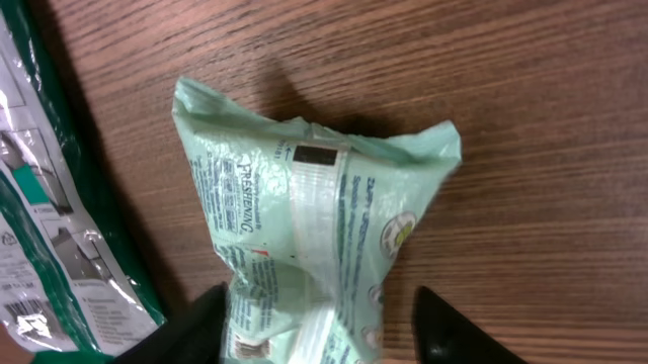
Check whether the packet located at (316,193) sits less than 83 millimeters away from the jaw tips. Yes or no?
yes
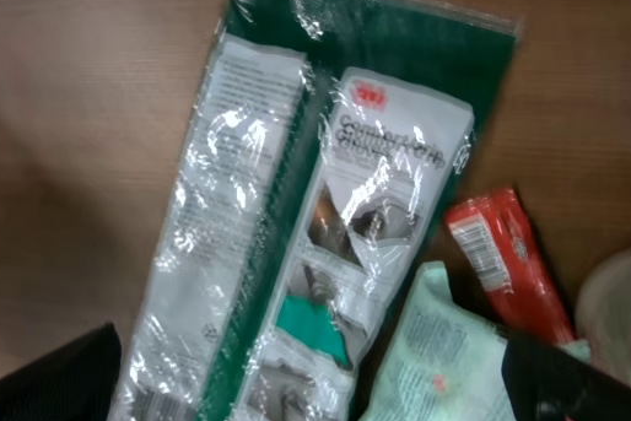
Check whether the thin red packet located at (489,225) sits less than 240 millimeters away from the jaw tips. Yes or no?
yes
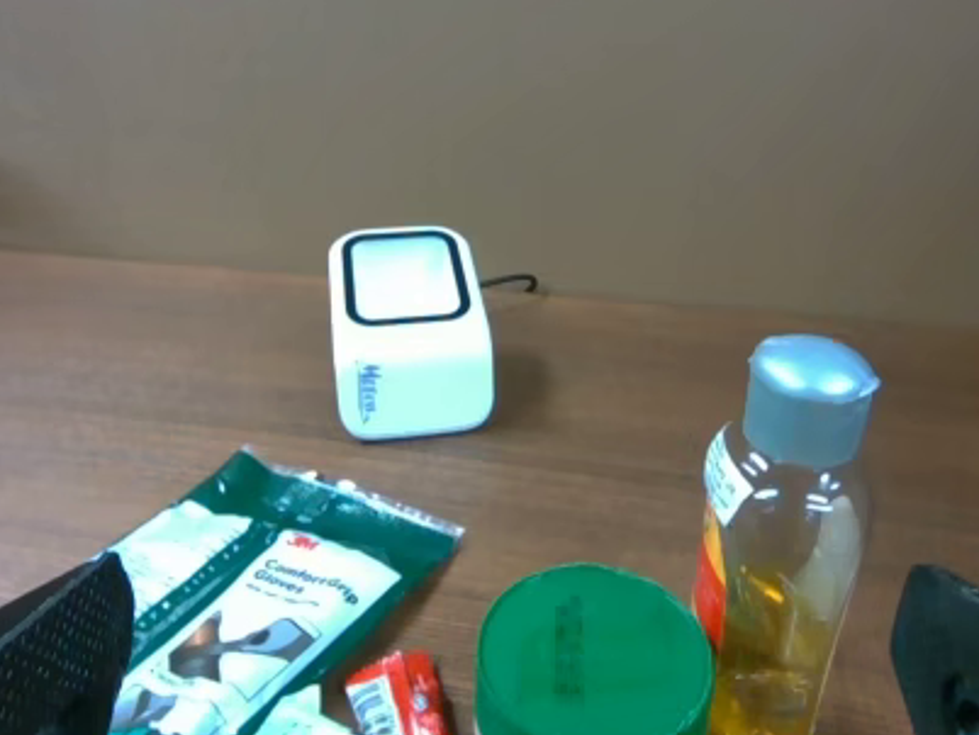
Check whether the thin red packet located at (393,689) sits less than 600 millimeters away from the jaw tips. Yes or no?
yes
